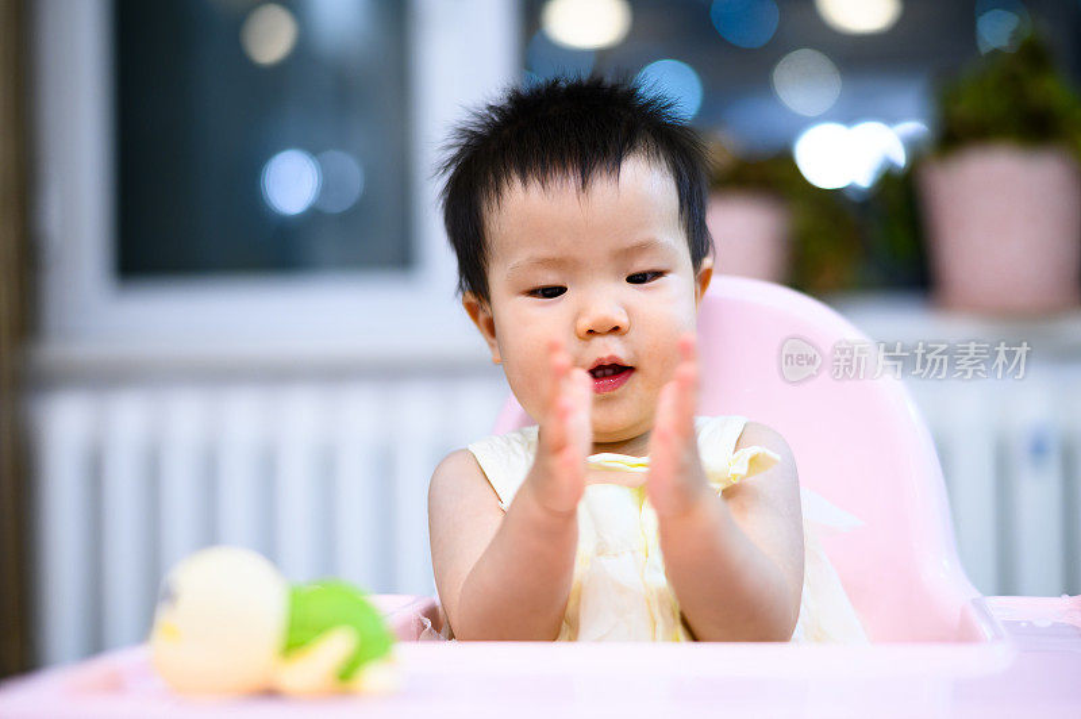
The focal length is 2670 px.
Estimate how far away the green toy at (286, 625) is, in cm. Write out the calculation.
Edges: (149, 639), (396, 640)
Real size ≈ 9.4 cm
Size in the image = √((396 - 149)² + (640 - 639)²) = 247 px
Depth = focal length · real size / size in the image = 2670 · 9.4 / 247 = 101.6 cm
